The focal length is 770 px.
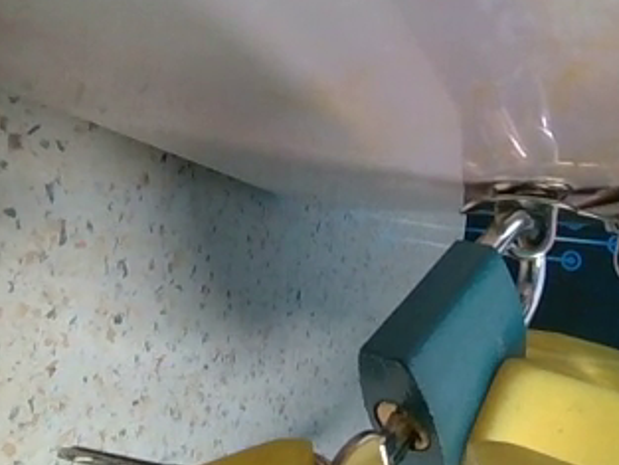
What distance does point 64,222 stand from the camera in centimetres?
14.5

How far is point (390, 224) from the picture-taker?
38.4 centimetres

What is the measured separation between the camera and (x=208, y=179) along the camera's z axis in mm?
197

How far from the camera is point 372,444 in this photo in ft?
0.32

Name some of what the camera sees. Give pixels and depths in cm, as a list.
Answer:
- padlock (440, 341): 9.5 cm
- key (394, 434): 9.8 cm

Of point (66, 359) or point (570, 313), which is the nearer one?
point (66, 359)

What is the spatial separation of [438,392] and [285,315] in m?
0.16

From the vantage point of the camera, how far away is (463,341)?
9.8cm

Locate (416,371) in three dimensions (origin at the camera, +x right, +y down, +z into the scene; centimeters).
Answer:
(1.3, 1.6, 9.2)

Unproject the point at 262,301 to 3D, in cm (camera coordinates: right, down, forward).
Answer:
(-1.4, 2.1, 23.8)

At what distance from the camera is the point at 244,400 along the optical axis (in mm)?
233

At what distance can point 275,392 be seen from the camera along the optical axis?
0.26m

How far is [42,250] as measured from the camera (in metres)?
0.14

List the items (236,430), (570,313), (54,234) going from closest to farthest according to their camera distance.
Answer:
1. (54,234)
2. (236,430)
3. (570,313)

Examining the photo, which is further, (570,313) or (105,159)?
(570,313)

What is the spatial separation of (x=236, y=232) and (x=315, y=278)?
73 mm

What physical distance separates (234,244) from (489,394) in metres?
0.12
